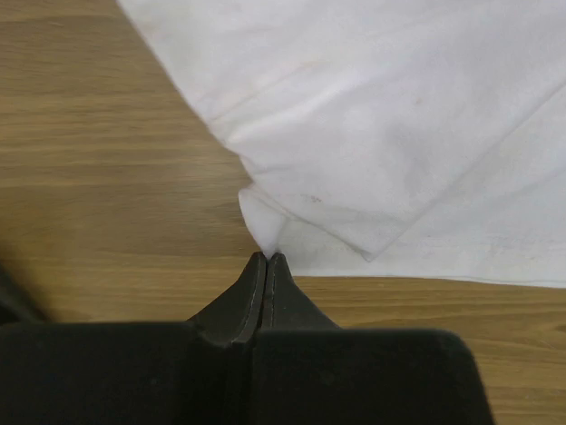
Question: distance camera point (256, 174)
I need it in cm.
Answer: 15.2

Question: So how far away from us is point (331, 141) in this picture (cm)?
Answer: 14.3

Question: how far apart point (39, 195) and point (331, 141)
I need it in cm.
Answer: 14.0

Question: Could you tell me how far apart point (256, 174) and point (21, 177) really are (cm)?
Answer: 11.3

Question: Please estimate how far point (537, 19) lies from point (163, 255). I need it in cm.
Answer: 17.8

Question: How much more remote from the camera is point (163, 255) than point (537, 19) (cm)?
Answer: 6.0

